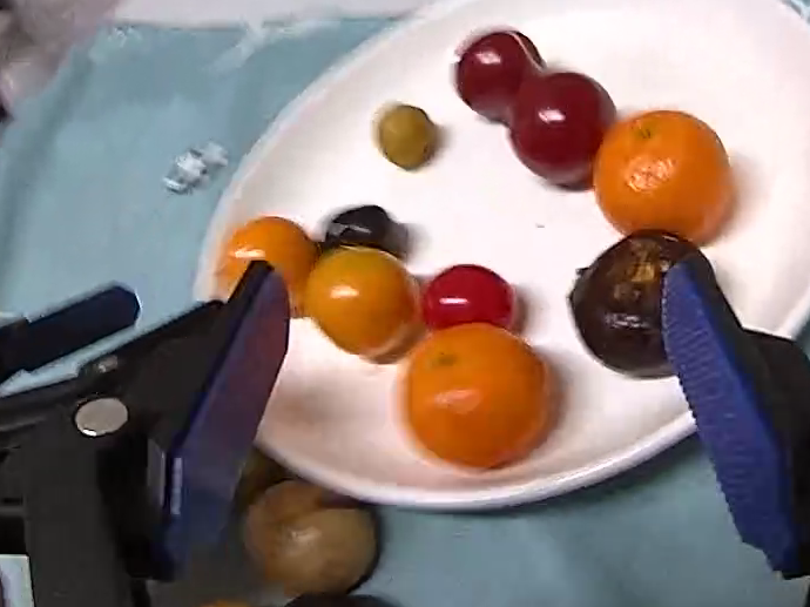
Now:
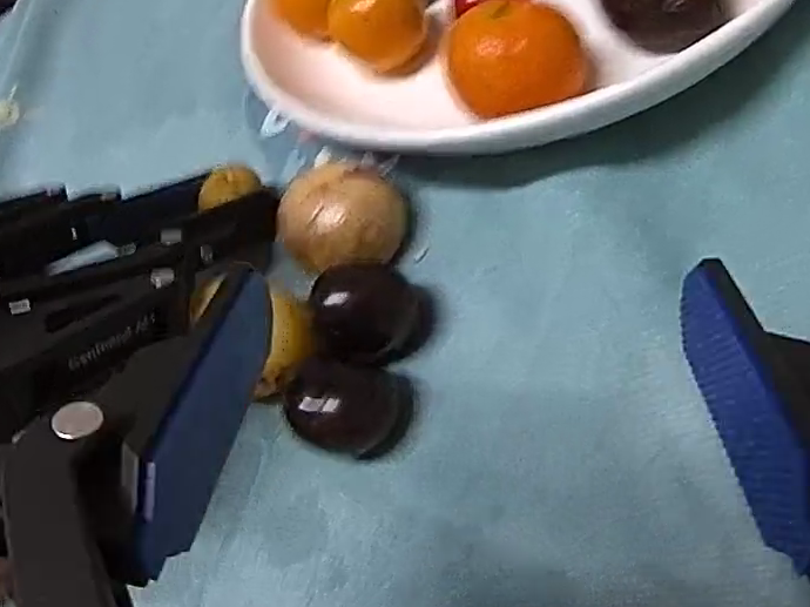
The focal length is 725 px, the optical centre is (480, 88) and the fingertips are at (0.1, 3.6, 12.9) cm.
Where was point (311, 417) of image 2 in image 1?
out of view
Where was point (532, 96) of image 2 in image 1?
[499, 453]
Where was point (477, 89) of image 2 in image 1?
[441, 440]
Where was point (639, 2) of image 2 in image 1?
[620, 335]
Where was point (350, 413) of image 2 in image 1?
out of view
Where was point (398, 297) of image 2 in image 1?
out of view
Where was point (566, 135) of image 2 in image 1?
[537, 489]
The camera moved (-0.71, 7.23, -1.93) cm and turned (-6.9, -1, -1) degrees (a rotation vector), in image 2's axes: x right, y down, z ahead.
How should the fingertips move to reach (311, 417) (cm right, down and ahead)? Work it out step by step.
Same point in image 1: out of view, so can't triangulate
Depth ≈ 16.6 cm
Right of the camera ≈ -4.3 cm
Down from the camera ≈ 8.3 cm
From the fingertips = (right, down, depth) - fingertips = (-4.3, 8.3, 16.6) - (0.1, 3.6, 12.9) = (-4.4, 4.7, 3.7) cm
Would the fingertips close on that exact spot? no
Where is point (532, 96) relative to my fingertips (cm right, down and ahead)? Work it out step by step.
Same point in image 1: (499, 453)
Lens distortion: too large to triangulate
Depth ≈ 20.9 cm
Right of the camera = (x - centre x) · depth / focal length = (532 - 480) · 20.9 / 725 = 1.5 cm
Down from the camera = (y - centre y) · depth / focal length = (96 - 88) · 20.9 / 725 = 0.2 cm
From the fingertips = (right, down, depth) - fingertips = (1.5, 0.2, 20.9) - (0.1, 3.6, 12.9) = (1.4, -3.4, 8.0) cm
Would the fingertips close on that exact spot? no
